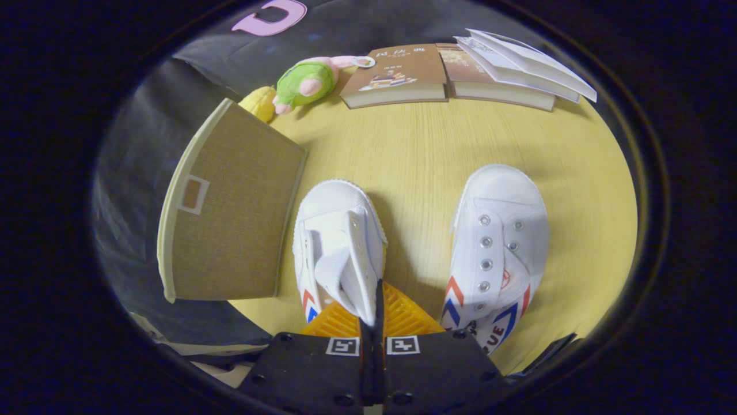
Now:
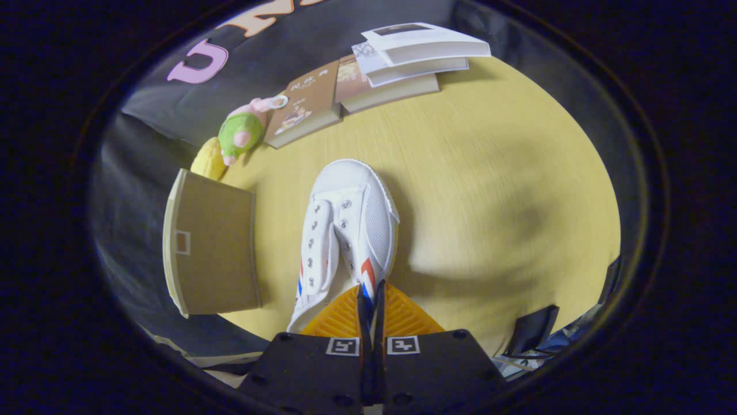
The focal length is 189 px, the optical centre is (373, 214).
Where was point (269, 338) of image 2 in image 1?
[272, 334]
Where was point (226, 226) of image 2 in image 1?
[261, 185]
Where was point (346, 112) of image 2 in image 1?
[454, 94]
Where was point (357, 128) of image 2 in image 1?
[468, 115]
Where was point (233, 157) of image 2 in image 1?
[289, 106]
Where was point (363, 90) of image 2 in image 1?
[480, 80]
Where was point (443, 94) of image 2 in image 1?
[555, 117]
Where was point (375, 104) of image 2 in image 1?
[489, 97]
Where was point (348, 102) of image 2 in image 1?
[461, 85]
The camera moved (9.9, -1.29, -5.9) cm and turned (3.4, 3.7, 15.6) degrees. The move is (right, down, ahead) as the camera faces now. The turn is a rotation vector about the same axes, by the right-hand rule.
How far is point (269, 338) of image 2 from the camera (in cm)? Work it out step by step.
In image 1: (272, 334)
Lens distortion: too large to triangulate
Depth: about 27.5 cm
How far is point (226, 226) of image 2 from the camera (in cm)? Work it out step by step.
In image 1: (261, 185)
Lens distortion: too large to triangulate
Depth: about 26.6 cm
